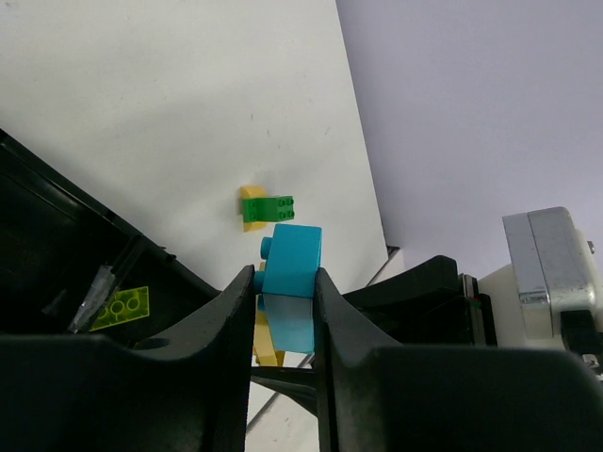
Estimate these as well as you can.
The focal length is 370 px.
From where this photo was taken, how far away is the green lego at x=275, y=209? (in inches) 18.5 inches
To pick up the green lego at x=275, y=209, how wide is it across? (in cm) 3.0 centimeters
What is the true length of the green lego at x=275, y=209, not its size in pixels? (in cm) 6.3 centimeters
